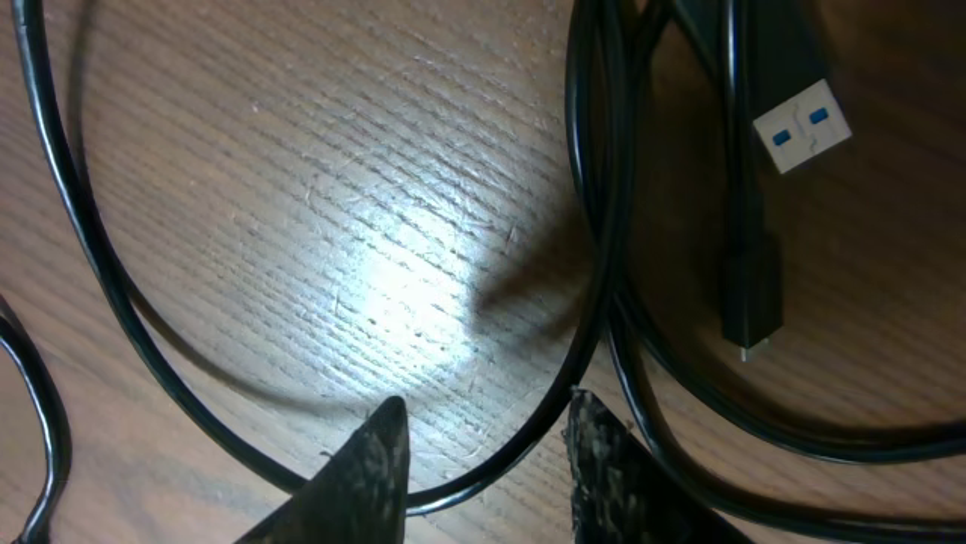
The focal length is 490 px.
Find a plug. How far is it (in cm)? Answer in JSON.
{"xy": [803, 127], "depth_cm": 8.7}
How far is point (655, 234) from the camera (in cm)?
9.9
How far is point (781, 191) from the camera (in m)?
0.09
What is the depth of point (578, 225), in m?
0.10
